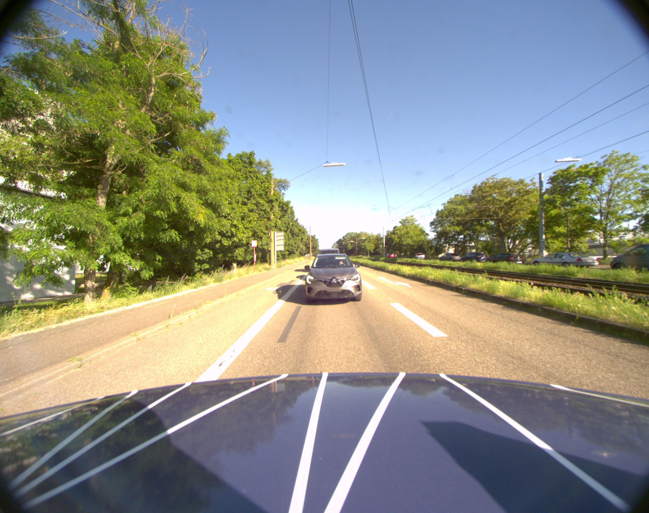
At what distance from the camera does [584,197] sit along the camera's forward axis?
23089 mm

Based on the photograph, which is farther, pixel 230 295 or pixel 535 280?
pixel 535 280

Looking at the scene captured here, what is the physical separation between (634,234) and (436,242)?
43.2m

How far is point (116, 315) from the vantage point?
264 inches

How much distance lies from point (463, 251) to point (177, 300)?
167 feet

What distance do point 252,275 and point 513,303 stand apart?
1742 centimetres

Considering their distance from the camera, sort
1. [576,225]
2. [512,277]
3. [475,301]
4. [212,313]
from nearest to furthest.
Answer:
[212,313]
[475,301]
[512,277]
[576,225]

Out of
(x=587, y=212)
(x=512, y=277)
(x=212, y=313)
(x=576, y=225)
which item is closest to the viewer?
(x=212, y=313)

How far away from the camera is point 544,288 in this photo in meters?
9.28

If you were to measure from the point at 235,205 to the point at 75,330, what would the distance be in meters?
13.5

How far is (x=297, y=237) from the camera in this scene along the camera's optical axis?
49657mm

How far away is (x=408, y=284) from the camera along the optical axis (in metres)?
11.9

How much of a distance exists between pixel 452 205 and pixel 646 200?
75.3 ft

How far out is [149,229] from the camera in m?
7.85

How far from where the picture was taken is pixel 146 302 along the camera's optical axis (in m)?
8.13

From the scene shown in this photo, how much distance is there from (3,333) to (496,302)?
39.4 feet

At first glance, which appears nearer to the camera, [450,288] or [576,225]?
[450,288]

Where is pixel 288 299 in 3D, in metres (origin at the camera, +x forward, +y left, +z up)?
(8.76, 1.45, -1.57)

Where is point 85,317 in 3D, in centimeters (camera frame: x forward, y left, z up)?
(634, 668, -164)

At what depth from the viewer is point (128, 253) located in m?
8.73

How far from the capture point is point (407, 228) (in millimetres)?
73463

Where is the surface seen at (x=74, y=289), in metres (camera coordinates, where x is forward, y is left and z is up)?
(19.36, 21.34, -2.55)

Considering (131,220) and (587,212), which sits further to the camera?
(587,212)
